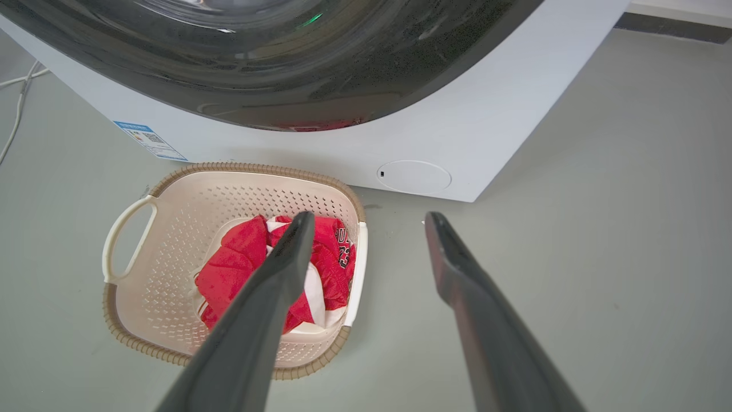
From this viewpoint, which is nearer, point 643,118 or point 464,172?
point 464,172

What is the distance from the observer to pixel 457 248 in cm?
8.8

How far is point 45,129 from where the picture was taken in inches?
26.43

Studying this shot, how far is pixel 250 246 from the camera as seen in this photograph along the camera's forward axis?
1.394 feet

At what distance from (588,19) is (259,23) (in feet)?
0.825

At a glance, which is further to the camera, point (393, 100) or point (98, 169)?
point (98, 169)

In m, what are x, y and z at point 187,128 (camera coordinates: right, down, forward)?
(-0.269, -0.114, 0.431)

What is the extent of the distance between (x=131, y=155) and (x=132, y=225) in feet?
0.586

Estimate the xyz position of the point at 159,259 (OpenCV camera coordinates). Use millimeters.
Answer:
(-290, 81, 396)

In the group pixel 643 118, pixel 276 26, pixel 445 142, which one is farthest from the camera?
pixel 643 118

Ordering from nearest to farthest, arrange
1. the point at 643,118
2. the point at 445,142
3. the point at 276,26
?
the point at 276,26
the point at 445,142
the point at 643,118

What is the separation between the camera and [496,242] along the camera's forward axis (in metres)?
0.480

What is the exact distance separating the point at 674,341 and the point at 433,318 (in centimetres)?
36.6

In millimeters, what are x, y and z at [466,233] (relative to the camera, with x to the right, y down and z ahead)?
(178, 52, 487)

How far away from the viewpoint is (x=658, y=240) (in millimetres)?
463

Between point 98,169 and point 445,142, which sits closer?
point 445,142

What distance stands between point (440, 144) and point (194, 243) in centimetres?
41.0

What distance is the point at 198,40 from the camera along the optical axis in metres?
0.250

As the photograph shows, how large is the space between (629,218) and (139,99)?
0.805 m

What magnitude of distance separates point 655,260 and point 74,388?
96.5cm

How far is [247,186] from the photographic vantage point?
429 millimetres

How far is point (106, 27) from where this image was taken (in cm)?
24.3

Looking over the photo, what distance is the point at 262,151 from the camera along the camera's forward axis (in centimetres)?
45.3
